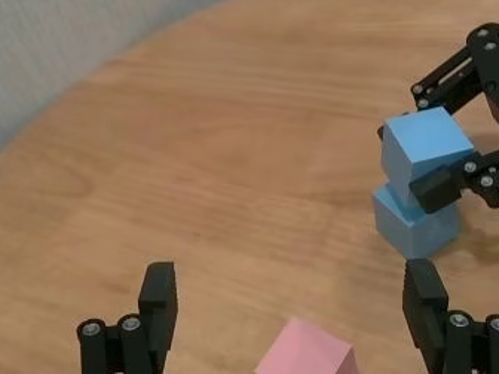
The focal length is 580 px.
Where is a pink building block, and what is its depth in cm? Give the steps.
Location: (305, 356)
Edge pixels: (268, 350), (352, 350)
Size in pixels = 352 - 268 = 84 px
True size ≈ 3.5 cm
Distance from the camera = focal length × true size / size in pixels = 580 × 3.5 / 84 = 24.2 cm
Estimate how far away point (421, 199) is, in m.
0.257
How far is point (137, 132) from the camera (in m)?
0.437
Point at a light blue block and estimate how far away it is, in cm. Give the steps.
Location: (416, 232)
Edge pixels: (374, 214), (455, 238)
Size in pixels = √((455 - 374)² + (238 - 214)²) = 84 px
True size ≈ 4.3 cm
Distance from the camera = focal length × true size / size in pixels = 580 × 4.3 / 84 = 29.7 cm
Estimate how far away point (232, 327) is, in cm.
29.3
